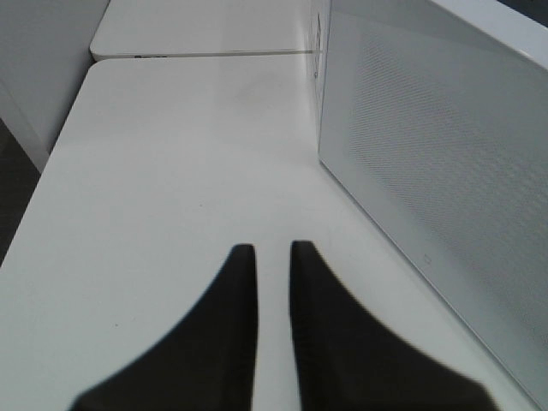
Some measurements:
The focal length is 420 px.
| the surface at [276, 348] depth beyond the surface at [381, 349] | 31.1cm. |
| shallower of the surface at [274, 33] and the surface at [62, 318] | The surface at [62, 318]. |
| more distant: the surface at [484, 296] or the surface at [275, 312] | The surface at [275, 312]. |
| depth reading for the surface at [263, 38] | 68.8cm. |
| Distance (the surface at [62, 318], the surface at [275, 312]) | 20.1cm. |
